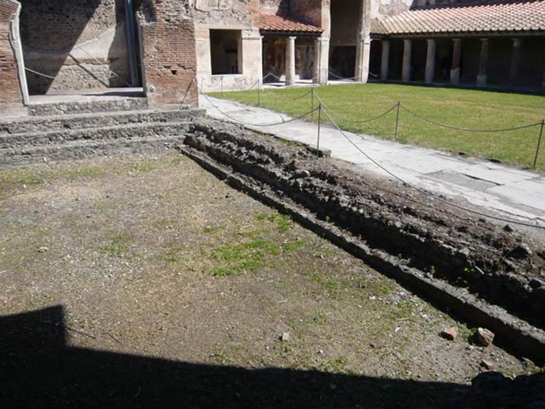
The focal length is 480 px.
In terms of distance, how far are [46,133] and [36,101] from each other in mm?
2305

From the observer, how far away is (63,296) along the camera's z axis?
469cm

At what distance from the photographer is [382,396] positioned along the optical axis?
329cm

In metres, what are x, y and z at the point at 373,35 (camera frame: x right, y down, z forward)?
(5.56, -9.29, 26.42)

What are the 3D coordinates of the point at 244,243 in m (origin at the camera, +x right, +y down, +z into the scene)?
(-0.34, 0.47, 5.88)

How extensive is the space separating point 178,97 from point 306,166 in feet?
20.6

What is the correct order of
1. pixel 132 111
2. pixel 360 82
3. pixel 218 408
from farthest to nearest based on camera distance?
1. pixel 360 82
2. pixel 132 111
3. pixel 218 408

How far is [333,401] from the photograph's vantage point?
3244mm

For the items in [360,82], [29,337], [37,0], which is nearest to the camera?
[29,337]

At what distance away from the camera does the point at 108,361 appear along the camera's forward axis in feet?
12.1

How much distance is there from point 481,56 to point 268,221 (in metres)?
20.6

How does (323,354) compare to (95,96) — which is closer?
(323,354)

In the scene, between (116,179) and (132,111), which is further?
(132,111)

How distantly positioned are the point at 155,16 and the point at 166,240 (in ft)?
25.2

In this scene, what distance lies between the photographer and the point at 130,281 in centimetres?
501

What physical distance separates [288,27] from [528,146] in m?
15.9

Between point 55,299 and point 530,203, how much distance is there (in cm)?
553

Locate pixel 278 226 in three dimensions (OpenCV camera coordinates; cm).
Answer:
(8, 29, 639)

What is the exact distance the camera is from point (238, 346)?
3883 millimetres

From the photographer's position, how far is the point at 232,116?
13375 millimetres

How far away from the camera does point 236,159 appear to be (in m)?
8.91

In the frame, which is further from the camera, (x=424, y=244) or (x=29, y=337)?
(x=424, y=244)

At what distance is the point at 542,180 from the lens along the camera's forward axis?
6.98 m
